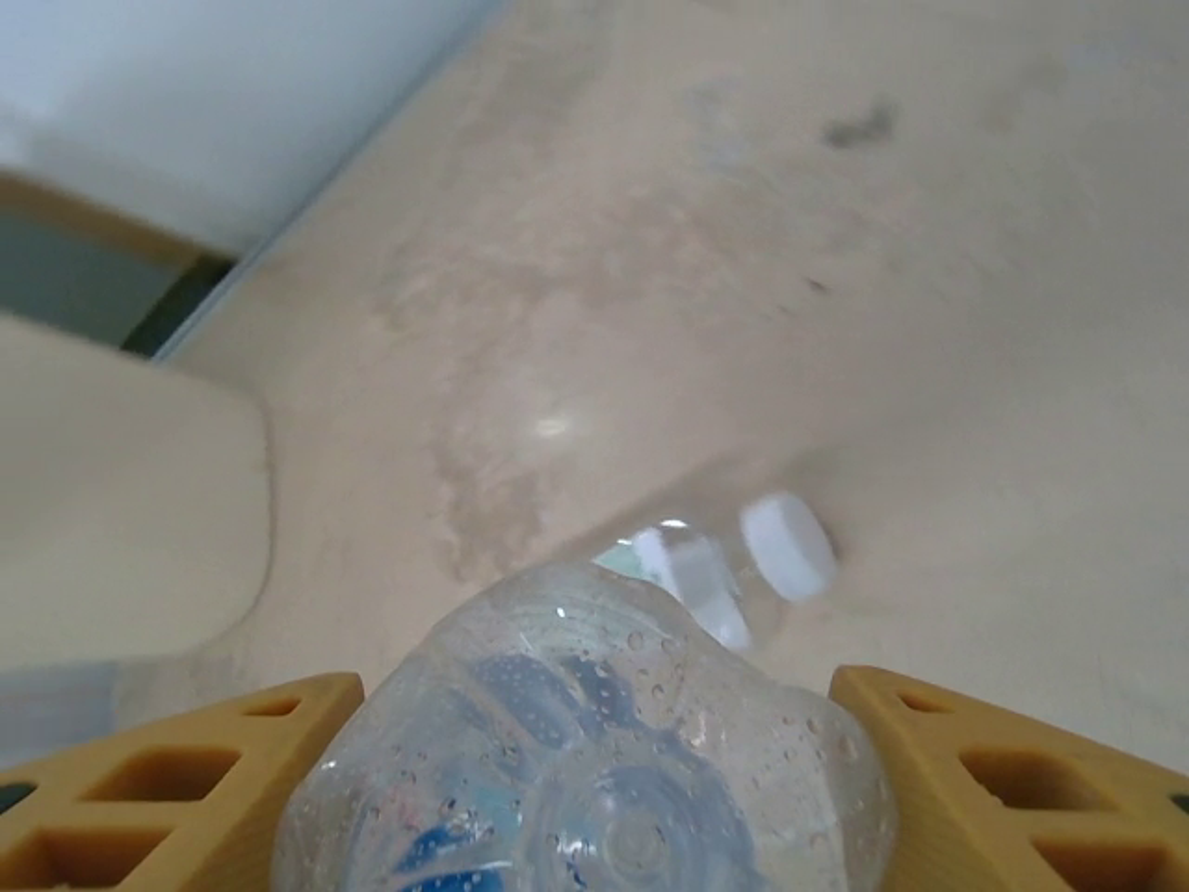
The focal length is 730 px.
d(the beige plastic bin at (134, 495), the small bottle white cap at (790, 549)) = 17.4 in
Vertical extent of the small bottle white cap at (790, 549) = 1.7 in
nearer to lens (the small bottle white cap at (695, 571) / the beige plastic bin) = The small bottle white cap
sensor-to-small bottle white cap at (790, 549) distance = 10.5 in
